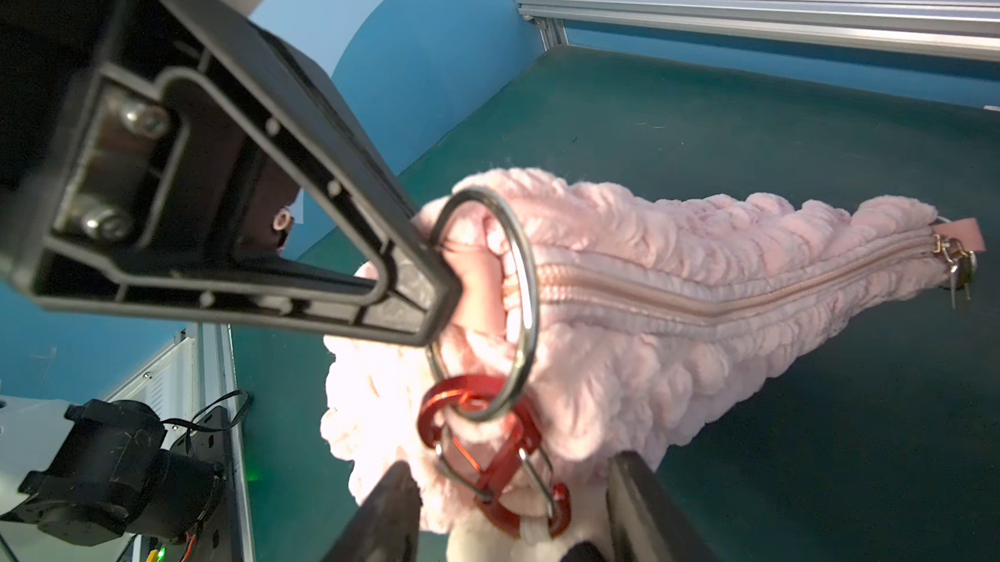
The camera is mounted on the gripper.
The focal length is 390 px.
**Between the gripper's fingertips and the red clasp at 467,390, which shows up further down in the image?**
The gripper's fingertips.

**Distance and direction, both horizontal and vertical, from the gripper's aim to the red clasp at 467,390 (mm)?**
Left 8 mm / up 25 mm.

